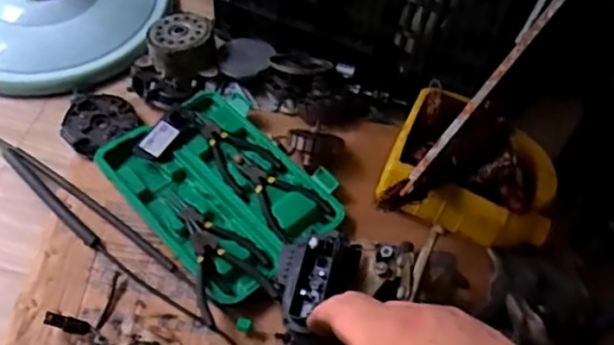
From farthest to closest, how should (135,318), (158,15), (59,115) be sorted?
(158,15) → (59,115) → (135,318)

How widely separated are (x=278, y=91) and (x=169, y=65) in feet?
0.575

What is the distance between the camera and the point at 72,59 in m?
1.072

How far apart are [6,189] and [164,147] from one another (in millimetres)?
216

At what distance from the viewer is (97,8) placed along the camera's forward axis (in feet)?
3.693

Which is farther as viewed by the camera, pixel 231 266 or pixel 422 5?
pixel 422 5

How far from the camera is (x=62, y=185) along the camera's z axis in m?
0.903

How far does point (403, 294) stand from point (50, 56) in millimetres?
694

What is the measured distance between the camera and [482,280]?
877mm

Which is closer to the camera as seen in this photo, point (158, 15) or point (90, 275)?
point (90, 275)

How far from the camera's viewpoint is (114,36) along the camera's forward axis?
1.099 metres

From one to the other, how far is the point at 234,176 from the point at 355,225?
7.24 inches

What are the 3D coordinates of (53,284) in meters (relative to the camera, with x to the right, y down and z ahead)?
(-0.315, 0.139, 0.819)

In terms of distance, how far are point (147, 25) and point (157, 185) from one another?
1.117ft

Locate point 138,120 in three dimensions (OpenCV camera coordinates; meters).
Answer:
(-0.254, -0.078, 0.990)

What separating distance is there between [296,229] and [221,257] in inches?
4.41

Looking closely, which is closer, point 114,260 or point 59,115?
point 114,260

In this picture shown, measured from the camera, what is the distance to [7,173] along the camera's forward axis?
35.84 inches

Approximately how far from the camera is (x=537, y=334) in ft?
2.502

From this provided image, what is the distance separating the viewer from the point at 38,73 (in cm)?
105.6

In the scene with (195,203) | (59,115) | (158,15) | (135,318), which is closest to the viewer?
(135,318)

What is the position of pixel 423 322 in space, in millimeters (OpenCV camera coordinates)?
(44, 57, 249)

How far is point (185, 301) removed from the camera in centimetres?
82.2
